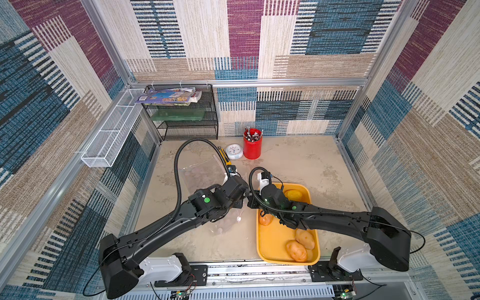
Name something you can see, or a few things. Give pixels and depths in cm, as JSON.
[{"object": "colourful book on rack", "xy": [176, 96], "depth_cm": 83.3}, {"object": "black wire shelf rack", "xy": [196, 119], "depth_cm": 95.6}, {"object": "green tray in rack", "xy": [168, 114], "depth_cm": 100.1}, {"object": "red ribbed pen cup", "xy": [252, 142], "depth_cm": 101.1}, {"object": "white round clock", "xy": [233, 151], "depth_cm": 111.6}]
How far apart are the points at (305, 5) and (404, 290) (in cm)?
114.8
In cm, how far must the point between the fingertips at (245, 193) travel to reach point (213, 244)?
26.4
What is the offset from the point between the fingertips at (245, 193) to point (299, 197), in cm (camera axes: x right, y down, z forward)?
25.7, 3.7, 9.1
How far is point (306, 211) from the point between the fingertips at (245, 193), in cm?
29.6
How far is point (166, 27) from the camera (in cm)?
76.9
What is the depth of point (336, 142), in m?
1.22
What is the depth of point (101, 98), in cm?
78.0
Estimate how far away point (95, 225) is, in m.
0.74
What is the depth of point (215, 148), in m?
0.62
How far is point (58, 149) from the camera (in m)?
0.59
